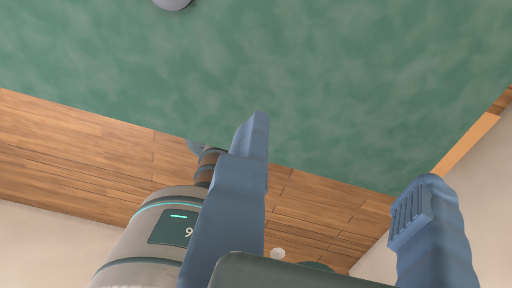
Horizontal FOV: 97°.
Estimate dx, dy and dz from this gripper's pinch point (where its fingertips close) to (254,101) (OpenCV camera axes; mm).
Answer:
(-8, -82, 323)

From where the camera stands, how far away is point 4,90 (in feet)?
4.38

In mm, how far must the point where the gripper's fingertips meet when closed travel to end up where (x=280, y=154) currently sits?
393

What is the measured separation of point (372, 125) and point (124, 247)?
22.57 inches

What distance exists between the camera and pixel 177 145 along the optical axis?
4.768ft

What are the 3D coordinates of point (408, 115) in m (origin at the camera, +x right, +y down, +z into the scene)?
(0.310, -0.058, 0.466)

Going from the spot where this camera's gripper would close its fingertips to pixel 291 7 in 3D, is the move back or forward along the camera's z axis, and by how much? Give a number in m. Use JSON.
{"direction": "forward", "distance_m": 0.230}

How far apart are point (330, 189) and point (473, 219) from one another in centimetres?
72.6

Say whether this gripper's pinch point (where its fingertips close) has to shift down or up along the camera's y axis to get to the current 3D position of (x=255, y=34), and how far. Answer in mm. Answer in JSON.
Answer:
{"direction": "up", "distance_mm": 189}

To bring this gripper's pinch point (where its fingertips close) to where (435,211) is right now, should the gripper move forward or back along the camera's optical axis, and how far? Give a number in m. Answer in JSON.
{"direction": "back", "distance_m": 0.043}

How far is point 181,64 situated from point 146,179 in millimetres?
1407

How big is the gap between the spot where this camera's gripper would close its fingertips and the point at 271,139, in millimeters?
370

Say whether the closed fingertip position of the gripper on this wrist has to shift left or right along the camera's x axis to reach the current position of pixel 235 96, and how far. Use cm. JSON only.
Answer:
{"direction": "left", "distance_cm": 4.7}

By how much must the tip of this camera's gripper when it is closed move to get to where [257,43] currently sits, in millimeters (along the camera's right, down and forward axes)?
(-2, -176, 263)

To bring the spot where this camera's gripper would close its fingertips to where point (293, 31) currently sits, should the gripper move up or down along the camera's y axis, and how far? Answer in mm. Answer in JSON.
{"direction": "up", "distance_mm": 190}

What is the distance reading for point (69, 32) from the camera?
16.81 inches

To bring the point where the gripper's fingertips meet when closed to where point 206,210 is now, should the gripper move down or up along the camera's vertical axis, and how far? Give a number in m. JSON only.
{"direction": "down", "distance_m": 0.026}

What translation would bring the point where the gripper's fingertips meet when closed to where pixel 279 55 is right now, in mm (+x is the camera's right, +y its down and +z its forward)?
(38, -157, 271)

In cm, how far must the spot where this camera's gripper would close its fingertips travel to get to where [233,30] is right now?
32.4

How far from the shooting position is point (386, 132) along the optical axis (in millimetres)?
489
